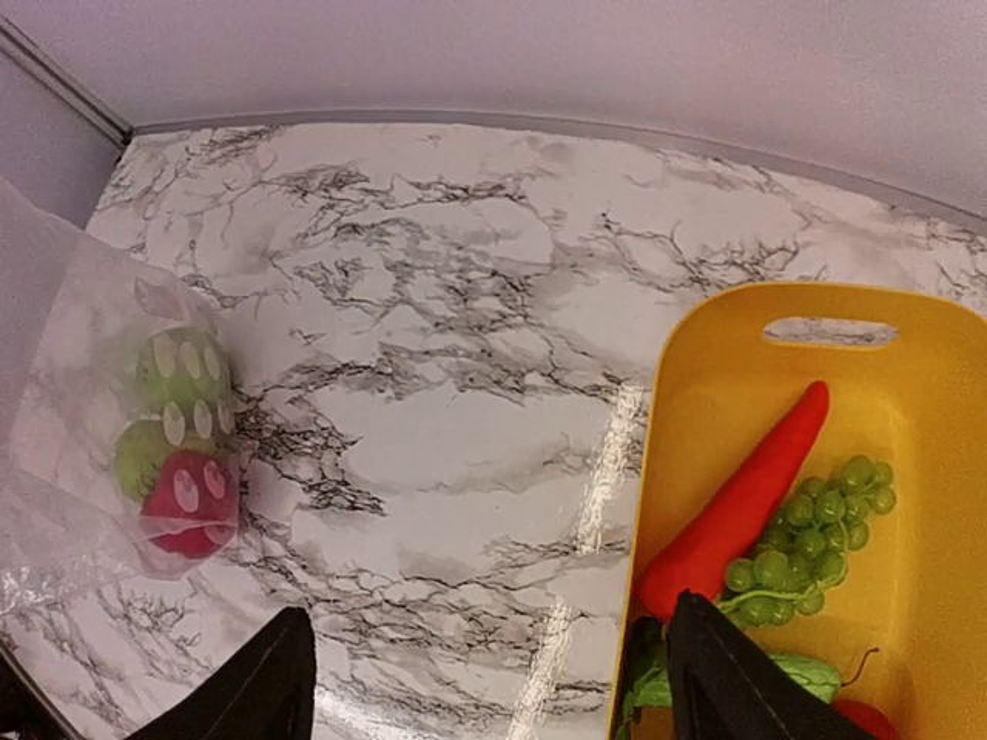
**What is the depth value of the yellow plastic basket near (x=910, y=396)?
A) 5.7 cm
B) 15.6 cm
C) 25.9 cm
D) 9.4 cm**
C)

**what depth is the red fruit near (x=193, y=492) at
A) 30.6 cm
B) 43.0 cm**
A)

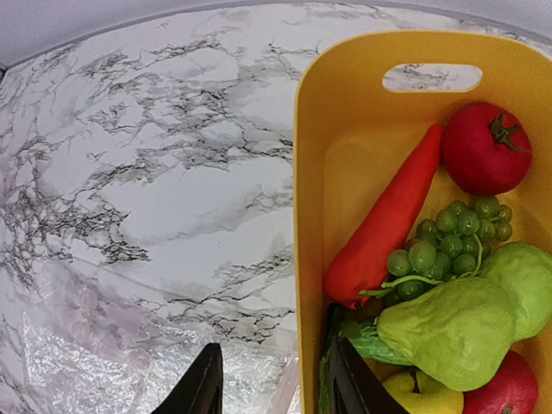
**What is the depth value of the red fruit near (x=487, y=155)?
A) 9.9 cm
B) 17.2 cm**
B)

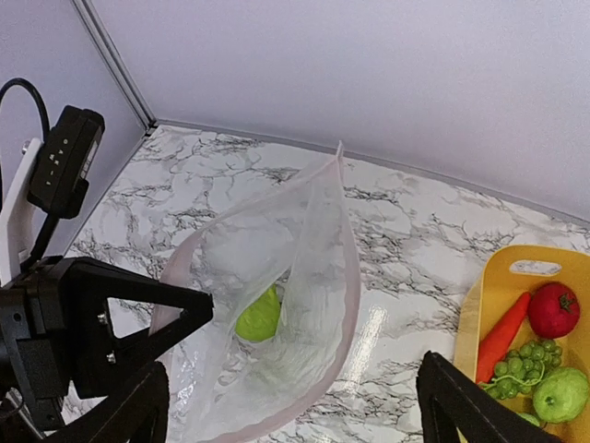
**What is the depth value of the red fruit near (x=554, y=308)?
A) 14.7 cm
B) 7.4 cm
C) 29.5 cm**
C)

